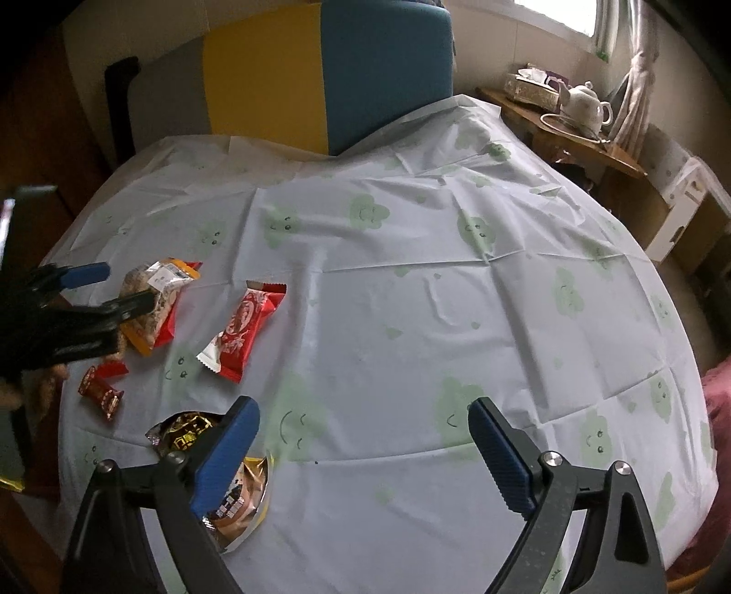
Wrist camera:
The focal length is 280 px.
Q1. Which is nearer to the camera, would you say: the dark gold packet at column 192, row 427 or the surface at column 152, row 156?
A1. The dark gold packet at column 192, row 427

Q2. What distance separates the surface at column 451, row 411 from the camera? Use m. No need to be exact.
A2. Approximately 0.19 m

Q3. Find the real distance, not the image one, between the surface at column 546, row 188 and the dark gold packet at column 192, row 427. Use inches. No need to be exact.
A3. Approximately 22 in

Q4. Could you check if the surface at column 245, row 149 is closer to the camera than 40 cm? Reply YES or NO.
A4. NO

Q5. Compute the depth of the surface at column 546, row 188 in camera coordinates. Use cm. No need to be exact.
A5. Approximately 36 cm

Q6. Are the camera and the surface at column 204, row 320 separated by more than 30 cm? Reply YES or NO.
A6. NO

